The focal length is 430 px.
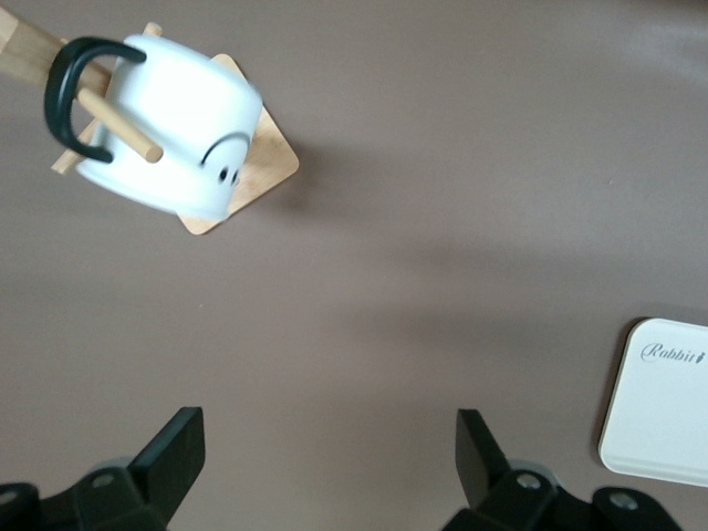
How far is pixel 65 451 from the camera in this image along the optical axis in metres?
0.57

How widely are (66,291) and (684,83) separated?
821 millimetres

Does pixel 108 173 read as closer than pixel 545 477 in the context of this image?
No

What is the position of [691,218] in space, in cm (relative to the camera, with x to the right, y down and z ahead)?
(43.8, -6.8, 55.6)

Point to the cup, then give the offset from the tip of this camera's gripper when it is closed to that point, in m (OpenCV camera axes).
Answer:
(167, 122), offset (-0.096, -0.145, 0.075)

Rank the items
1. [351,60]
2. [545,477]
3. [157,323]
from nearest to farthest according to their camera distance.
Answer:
[545,477] < [351,60] < [157,323]

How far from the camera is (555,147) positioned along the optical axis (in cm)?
53.8

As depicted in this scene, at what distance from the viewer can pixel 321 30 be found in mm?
509

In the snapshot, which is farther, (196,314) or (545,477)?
(196,314)

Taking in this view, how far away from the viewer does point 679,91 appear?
0.53 metres

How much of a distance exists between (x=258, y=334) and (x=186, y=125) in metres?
0.36

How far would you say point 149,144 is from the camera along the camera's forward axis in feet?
0.66

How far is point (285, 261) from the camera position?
0.55m

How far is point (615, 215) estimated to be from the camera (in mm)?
552

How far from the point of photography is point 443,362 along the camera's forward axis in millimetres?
570

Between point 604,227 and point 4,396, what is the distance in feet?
2.66

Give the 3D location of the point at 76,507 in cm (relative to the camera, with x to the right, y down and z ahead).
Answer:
(-6.4, 5.4, 9.6)

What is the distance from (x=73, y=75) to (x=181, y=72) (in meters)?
0.05
